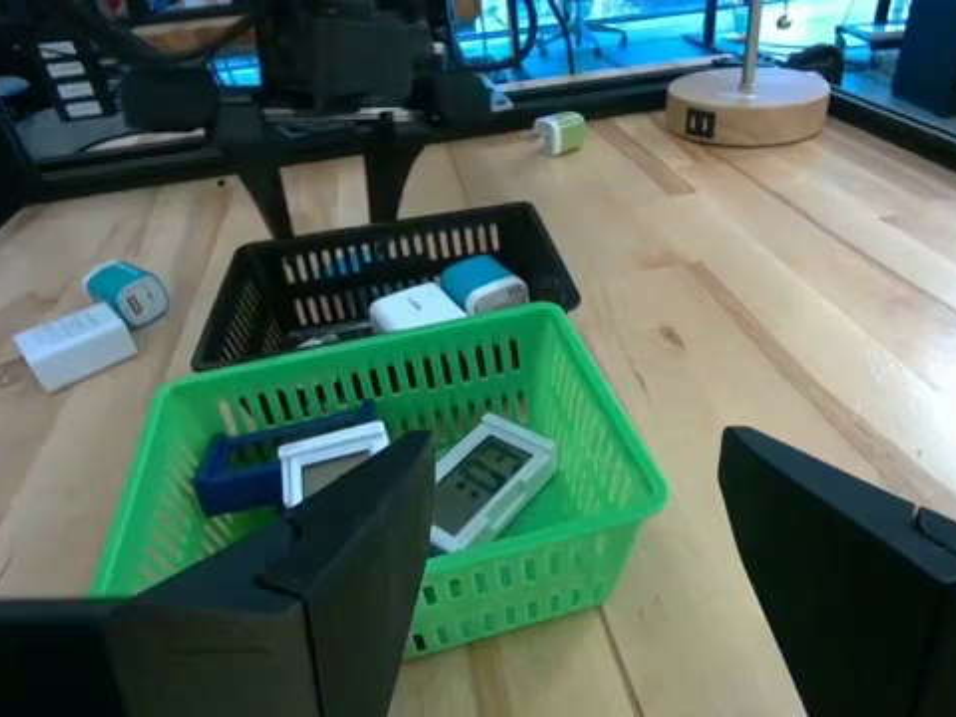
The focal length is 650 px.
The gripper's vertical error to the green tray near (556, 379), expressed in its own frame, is 1.6 inches down.
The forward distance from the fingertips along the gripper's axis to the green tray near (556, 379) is 5.4 inches.
